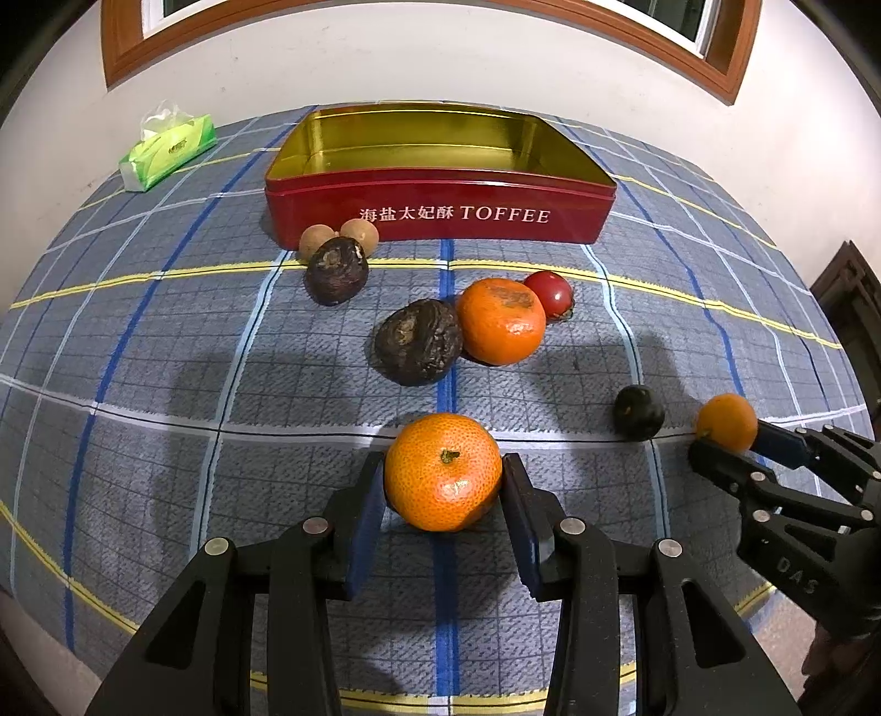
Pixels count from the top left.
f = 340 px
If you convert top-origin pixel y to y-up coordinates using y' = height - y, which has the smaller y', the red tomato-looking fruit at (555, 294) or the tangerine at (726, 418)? The tangerine
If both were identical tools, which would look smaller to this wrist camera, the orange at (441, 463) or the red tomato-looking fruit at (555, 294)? The red tomato-looking fruit
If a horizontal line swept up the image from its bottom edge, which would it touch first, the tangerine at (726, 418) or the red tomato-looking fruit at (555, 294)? The tangerine
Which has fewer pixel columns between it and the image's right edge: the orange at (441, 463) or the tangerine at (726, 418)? The tangerine
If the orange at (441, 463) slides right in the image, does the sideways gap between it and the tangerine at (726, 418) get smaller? Yes
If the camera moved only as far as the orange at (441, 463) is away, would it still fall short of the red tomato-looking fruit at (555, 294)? Yes
